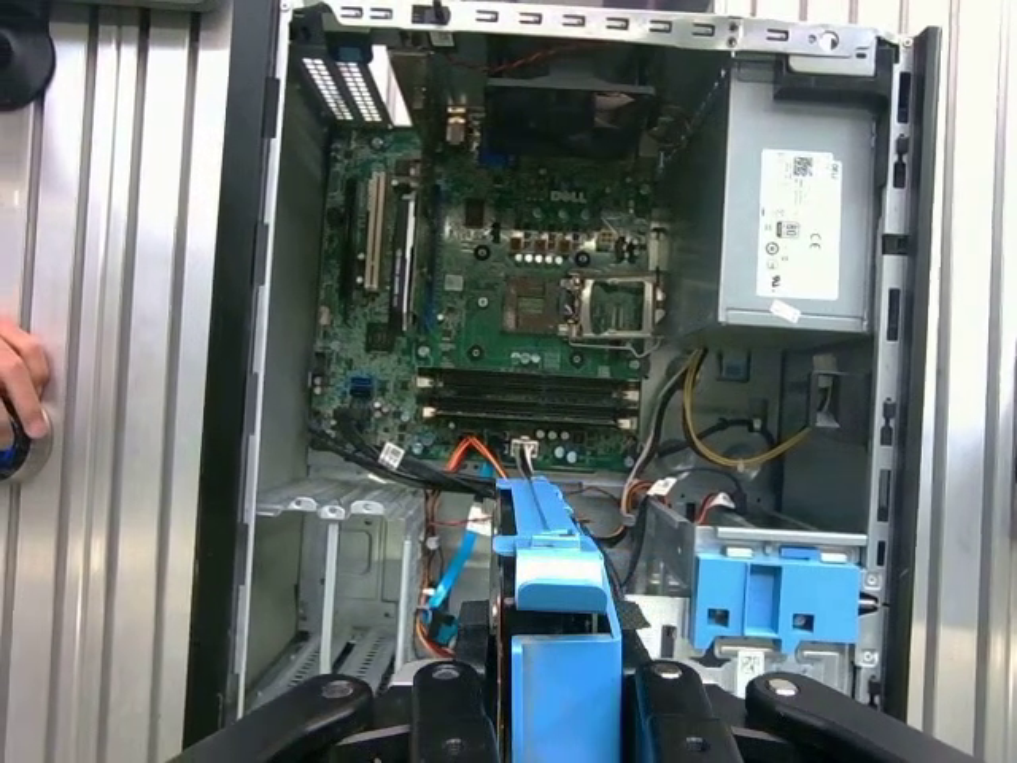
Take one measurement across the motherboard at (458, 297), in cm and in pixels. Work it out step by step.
Physical span: about 24.4 cm
Edge pixels: (321, 286), (655, 315)
Apparent span = sqrt((655 - 321)^2 + (315 - 286)^2) = 335 px
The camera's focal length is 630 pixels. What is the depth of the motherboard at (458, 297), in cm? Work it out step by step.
Distance from the camera = focal length * physical span / apparent span = 630 * 24.4 / 335 = 45.9 cm
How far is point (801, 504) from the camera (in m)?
0.42
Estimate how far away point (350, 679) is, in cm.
10.8
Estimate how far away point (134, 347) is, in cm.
48.9
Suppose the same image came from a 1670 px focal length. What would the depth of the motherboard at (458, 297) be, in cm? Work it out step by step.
Distance from the camera = focal length * physical span / apparent span = 1670 * 24.4 / 335 = 121.6 cm
